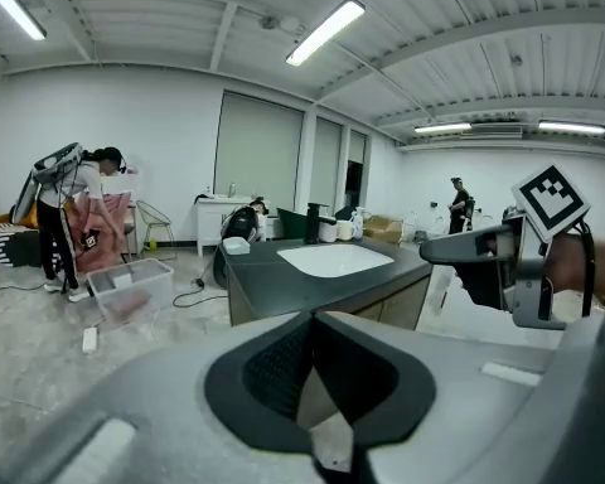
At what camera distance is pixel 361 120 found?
3559 mm

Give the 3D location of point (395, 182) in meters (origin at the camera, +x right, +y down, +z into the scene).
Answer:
(2.666, -1.692, 4.930)

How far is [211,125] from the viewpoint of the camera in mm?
2461

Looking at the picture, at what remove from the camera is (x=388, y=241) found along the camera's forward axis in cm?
327.1

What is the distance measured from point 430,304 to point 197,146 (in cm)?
365.7

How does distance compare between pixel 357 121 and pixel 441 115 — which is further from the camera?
pixel 357 121

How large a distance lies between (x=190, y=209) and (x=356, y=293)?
9.598 feet

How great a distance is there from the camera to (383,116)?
355.6 centimetres

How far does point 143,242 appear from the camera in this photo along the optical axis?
2233 millimetres

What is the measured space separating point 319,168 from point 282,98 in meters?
1.558

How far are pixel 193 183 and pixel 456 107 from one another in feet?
15.197

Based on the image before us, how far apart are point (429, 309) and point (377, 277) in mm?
1595

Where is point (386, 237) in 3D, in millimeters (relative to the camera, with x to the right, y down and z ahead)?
(1494, -61, 3219)

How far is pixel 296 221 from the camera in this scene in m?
3.115

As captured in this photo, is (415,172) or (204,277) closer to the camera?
(204,277)

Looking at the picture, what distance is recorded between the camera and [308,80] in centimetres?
254.1

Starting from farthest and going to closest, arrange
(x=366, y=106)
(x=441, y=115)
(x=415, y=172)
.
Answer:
(x=415, y=172) > (x=366, y=106) > (x=441, y=115)

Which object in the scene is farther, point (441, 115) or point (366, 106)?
point (366, 106)

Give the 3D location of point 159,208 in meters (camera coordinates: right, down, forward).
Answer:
(-2.085, -0.441, 2.386)

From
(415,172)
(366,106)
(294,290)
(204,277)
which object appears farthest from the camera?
(415,172)

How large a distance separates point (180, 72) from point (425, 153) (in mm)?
5626

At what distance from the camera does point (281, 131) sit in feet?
10.447

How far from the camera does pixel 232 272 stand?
1.637ft
